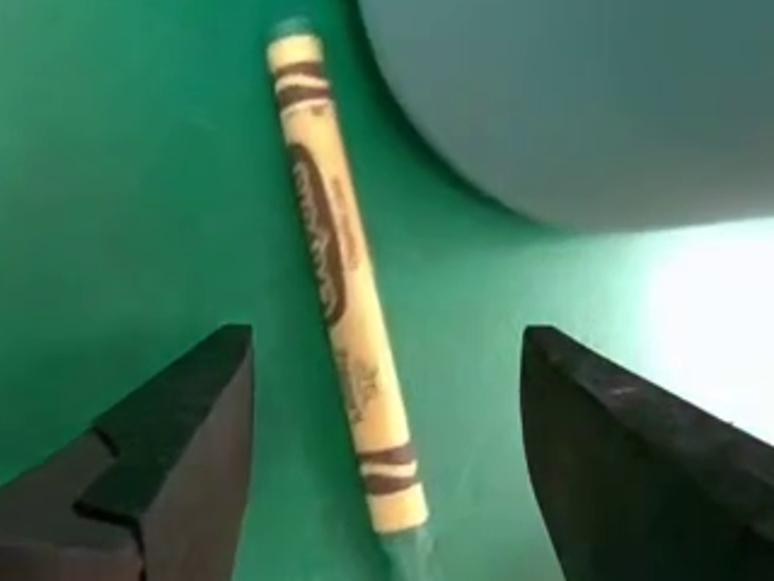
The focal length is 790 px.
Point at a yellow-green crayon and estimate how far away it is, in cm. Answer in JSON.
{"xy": [347, 301], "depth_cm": 11.8}
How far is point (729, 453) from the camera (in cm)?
7.0
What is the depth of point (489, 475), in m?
0.131
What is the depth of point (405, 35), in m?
0.118
